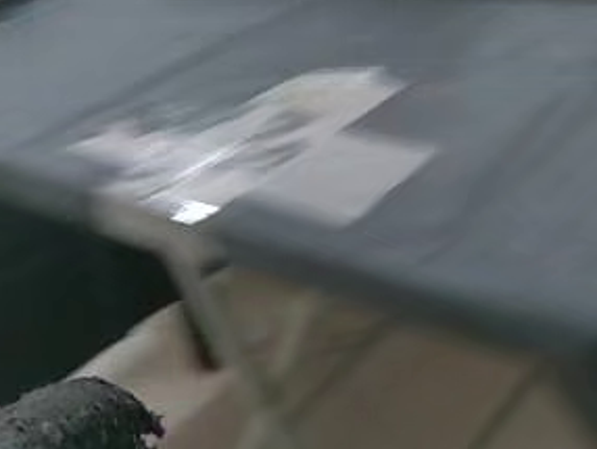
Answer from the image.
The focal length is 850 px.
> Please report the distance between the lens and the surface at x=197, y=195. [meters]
Roughly 0.296m.
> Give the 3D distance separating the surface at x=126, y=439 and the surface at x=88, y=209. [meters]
0.236m or so.
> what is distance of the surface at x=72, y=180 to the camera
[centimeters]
I'd estimate 32.5cm.
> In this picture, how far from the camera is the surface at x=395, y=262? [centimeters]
About 23.9cm.
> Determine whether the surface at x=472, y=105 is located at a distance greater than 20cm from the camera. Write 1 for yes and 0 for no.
1
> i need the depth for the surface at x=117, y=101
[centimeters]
I'd say 37.9cm.
